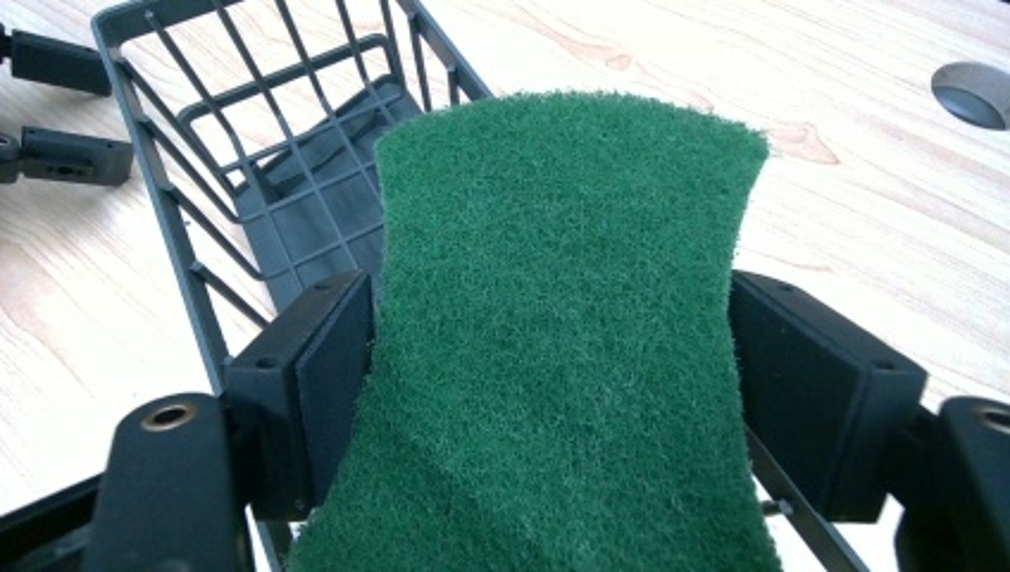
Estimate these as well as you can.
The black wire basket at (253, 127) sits 276 mm from the camera.
